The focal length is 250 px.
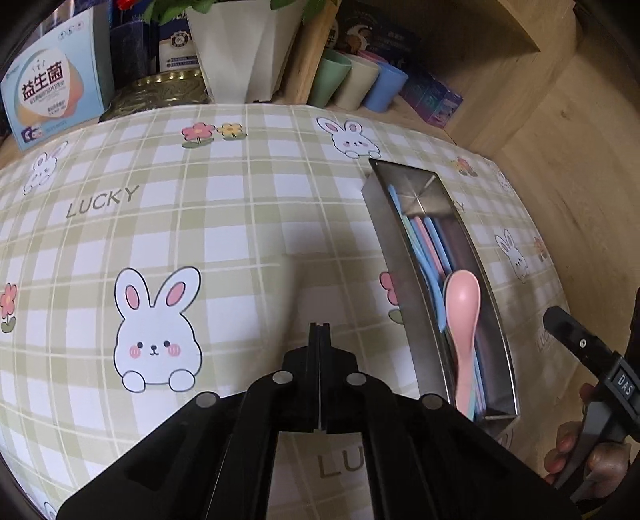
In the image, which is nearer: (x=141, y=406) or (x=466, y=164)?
(x=141, y=406)

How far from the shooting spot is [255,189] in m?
0.22

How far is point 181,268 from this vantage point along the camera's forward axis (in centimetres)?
16.5

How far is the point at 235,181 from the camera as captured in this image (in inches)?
8.50

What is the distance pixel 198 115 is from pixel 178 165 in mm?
107

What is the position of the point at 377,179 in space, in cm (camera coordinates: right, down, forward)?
(5.4, -8.0, 21.3)

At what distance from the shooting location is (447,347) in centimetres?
18.3

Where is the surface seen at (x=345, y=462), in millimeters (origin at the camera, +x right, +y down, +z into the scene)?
(19, 139, 133)

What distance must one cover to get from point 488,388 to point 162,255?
0.32m

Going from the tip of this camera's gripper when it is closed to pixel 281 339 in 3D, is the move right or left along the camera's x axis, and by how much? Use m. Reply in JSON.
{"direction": "left", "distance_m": 0.025}

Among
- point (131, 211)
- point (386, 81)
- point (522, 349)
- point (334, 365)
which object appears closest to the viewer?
point (334, 365)

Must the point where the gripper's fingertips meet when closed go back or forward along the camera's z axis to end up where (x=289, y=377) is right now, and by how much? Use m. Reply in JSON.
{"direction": "back", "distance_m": 0.055}

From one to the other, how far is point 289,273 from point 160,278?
0.332ft

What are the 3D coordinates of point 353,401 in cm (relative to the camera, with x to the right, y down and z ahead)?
(1.1, 4.3, 6.9)

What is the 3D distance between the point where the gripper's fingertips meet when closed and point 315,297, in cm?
5.7

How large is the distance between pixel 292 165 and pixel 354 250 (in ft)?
0.37

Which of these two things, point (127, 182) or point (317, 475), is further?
point (127, 182)

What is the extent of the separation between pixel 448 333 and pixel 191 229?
0.23m

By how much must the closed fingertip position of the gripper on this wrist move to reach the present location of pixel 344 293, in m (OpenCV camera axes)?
(0.021, -0.013, 0.063)

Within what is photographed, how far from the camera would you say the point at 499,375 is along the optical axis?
0.551ft

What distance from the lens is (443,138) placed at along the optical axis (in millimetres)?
478

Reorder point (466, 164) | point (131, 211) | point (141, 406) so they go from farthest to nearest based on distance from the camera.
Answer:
point (466, 164)
point (131, 211)
point (141, 406)

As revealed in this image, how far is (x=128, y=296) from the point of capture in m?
0.14

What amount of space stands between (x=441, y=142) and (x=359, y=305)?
16.33 inches

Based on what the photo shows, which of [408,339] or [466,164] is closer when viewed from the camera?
[408,339]

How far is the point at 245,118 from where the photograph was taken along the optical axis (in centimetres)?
26.8

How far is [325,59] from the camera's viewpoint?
0.876 feet
